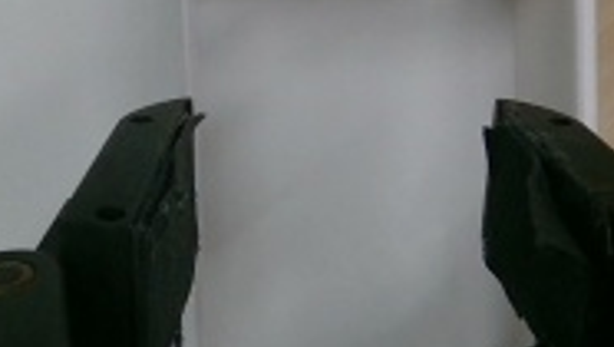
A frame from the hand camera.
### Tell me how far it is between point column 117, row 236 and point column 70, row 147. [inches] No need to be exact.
~4 inches

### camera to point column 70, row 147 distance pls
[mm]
~161 millimeters

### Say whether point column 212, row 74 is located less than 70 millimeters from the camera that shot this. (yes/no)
No

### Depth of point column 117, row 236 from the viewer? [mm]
~75 millimeters

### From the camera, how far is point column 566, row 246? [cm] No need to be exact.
~8 centimeters

